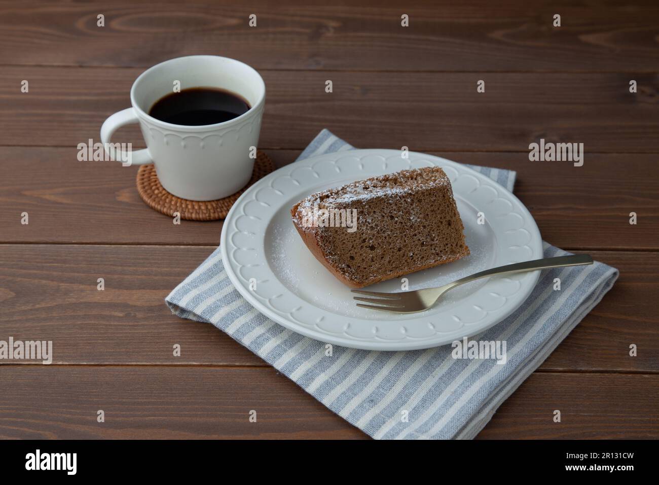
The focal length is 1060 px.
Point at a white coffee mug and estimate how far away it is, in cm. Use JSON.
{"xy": [194, 145], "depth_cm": 73.9}
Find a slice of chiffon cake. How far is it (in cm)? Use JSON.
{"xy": [382, 226], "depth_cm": 70.7}
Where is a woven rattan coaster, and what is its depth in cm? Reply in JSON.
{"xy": [193, 206], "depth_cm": 77.8}
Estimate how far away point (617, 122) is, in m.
0.880
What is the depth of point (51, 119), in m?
0.867
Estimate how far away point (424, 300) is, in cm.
67.6
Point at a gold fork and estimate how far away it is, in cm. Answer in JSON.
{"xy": [435, 293], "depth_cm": 67.9}
